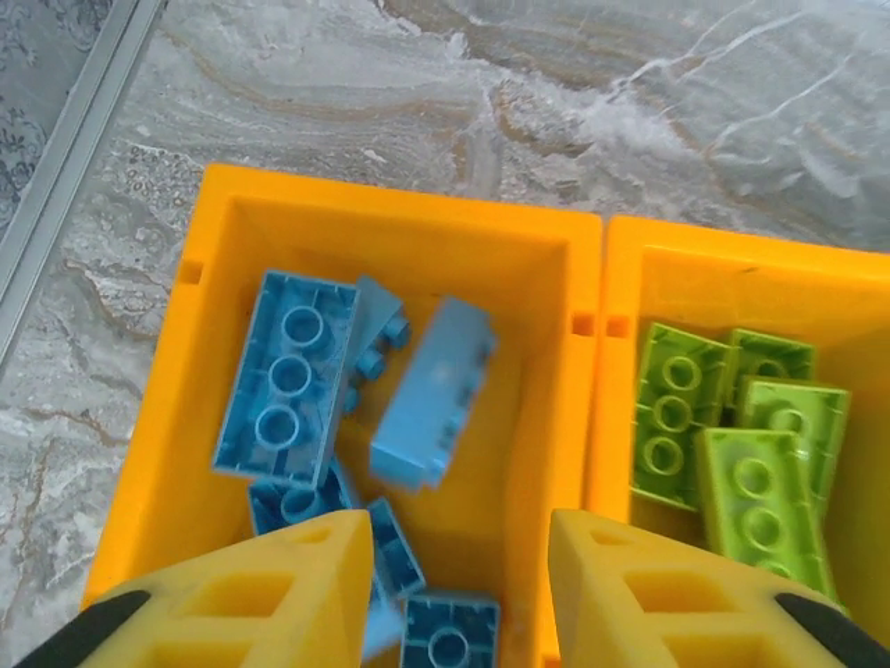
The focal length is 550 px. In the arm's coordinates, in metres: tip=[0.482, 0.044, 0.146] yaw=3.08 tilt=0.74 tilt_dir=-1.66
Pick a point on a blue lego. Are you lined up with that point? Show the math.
Blue lego: at (427, 414)
Spot straight below the gripper: (452, 518)
Error right in the picture ≈ -0.008 m
Error up in the picture ≈ 0.034 m
Picture right, in the arm's axes = (cos(yaw), sin(yaw)) = (cos(3.08), sin(3.08)) = (-0.998, 0.062)
Picture up, in the arm's axes = (-sin(yaw), cos(yaw)) = (-0.062, -0.998)
Move = error right × picture right + error up × picture up = -0.008 × (-0.998, 0.062) + 0.034 × (-0.062, -0.998) = (0.006, -0.034) m
Goal = tip + move = (0.482, 0.044) + (0.006, -0.034) = (0.488, 0.010) m
Length of the move = √(0.006² + (-0.034)²) = 0.035 m
Lined up (within 0.02 m)? 0.035 ≥ 0.02, so no
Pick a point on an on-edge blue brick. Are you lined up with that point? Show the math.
On-edge blue brick: at (399, 562)
Spot straight below the gripper: (452, 518)
Error right in the picture ≈ -0.018 m
Error up in the picture ≈ -0.014 m
Picture right, in the arm's axes = (cos(yaw), sin(yaw)) = (cos(3.08), sin(3.08)) = (-0.998, 0.062)
Picture up, in the arm's axes = (-sin(yaw), cos(yaw)) = (-0.062, -0.998)
Move = error right × picture right + error up × picture up = -0.018 × (-0.998, 0.062) + (-0.014) × (-0.062, -0.998) = (0.019, 0.013) m
Goal = tip + move = (0.482, 0.044) + (0.019, 0.013) = (0.501, 0.057) m
Length of the move = √(0.019² + 0.013²) = 0.023 m
Lined up (within 0.02 m)? 0.023 ≥ 0.02, so no
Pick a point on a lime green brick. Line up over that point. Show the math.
Lime green brick: at (758, 511)
Spot straight below the gripper: (452, 518)
Error right in the picture ≈ 0.098 m
Error up in the picture ≈ 0.003 m
Picture right, in the arm's axes = (cos(yaw), sin(yaw)) = (cos(3.08), sin(3.08)) = (-0.998, 0.062)
Picture up, in the arm's axes = (-sin(yaw), cos(yaw)) = (-0.062, -0.998)
Move = error right × picture right + error up × picture up = 0.098 × (-0.998, 0.062) + 0.003 × (-0.062, -0.998) = (-0.098, 0.003) m
Goal = tip + move = (0.482, 0.044) + (-0.098, 0.003) = (0.384, 0.047) m
Length of the move = √((-0.098)² + 0.003²) = 0.098 m
Lined up already (within 0.02 m)? 0.098 ≥ 0.02, so no
